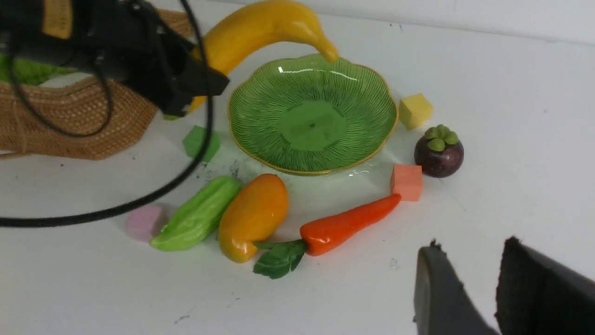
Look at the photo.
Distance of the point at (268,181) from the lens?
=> Approximately 52.3cm.
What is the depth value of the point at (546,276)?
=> The depth is 9.1cm.
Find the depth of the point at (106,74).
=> Estimated at 32.9cm.
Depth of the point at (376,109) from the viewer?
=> 64.4cm or so.
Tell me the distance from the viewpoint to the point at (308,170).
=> Approximately 55.3cm.
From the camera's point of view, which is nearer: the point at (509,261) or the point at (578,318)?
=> That would be the point at (578,318).
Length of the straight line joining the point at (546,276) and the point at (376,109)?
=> 56.9cm
